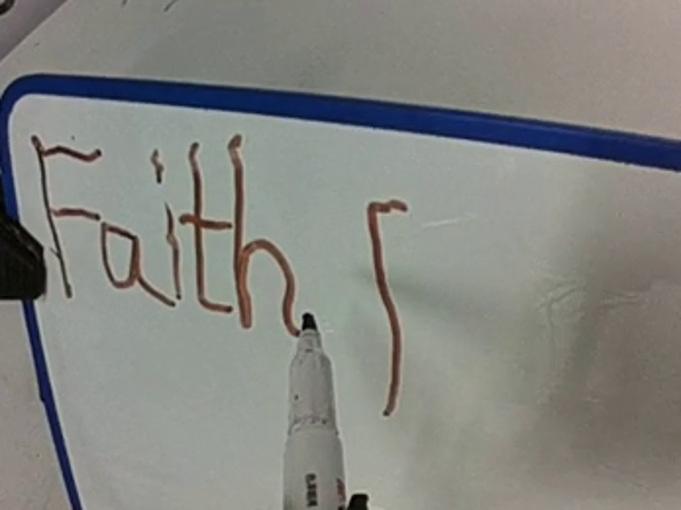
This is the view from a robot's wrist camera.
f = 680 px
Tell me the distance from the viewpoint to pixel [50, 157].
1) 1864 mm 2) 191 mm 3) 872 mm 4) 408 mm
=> 2)
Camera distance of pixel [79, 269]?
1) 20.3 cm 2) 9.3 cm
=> 1)
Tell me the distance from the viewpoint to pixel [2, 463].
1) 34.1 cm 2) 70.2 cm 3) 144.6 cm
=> 1)
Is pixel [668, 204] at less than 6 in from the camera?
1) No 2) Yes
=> 2)
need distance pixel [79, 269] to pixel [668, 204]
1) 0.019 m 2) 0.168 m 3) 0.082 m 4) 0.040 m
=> 2)
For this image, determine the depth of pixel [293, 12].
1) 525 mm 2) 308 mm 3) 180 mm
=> 1)
